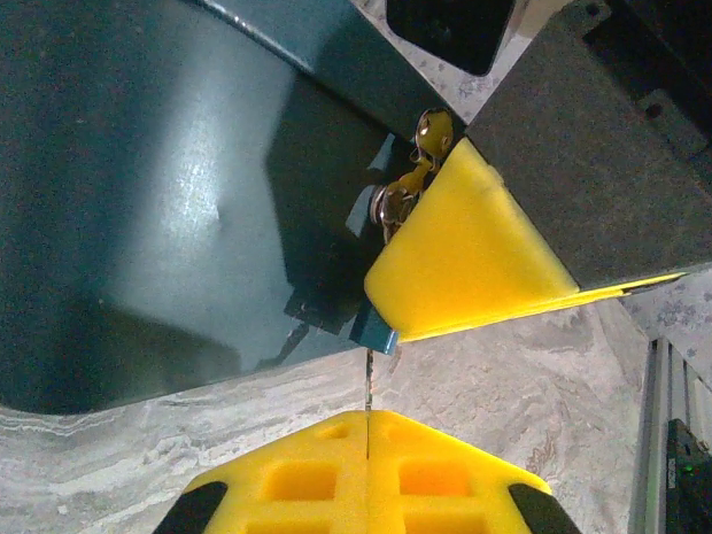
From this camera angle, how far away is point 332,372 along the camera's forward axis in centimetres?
23.9

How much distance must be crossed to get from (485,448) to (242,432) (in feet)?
0.531

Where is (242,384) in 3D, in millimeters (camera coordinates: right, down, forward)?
(-51, 53, 202)

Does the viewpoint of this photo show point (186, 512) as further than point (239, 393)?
No

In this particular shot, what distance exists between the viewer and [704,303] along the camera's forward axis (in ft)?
1.977

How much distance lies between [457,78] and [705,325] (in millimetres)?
498

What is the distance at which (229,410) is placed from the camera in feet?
0.626

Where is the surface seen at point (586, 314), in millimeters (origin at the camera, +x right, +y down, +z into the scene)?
(270, 55, 528)

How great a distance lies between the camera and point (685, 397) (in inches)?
21.73

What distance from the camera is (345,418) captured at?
85 mm

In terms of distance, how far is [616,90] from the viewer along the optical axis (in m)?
0.066

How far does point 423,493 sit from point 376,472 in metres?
0.012

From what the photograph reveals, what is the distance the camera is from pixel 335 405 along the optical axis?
0.227m

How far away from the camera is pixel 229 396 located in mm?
194

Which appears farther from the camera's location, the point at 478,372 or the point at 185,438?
the point at 478,372

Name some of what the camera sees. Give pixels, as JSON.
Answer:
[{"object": "padlock", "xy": [403, 182]}, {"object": "dark teal box", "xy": [161, 164]}, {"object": "key", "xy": [366, 377]}]

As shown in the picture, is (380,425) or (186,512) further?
(380,425)

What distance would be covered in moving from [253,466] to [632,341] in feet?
2.052
